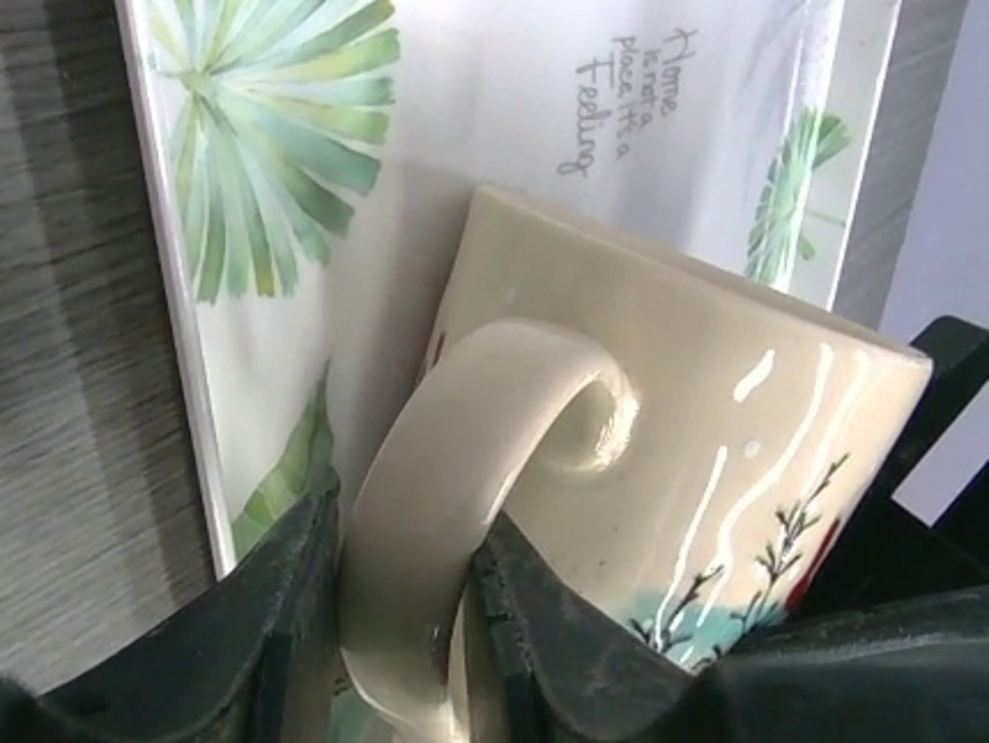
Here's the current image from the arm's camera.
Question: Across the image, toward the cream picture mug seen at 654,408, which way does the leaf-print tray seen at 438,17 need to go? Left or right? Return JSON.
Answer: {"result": "right"}

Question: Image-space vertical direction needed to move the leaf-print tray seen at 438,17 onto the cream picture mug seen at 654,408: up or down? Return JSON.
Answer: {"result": "down"}

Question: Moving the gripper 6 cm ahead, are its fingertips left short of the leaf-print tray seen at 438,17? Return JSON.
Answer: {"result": true}

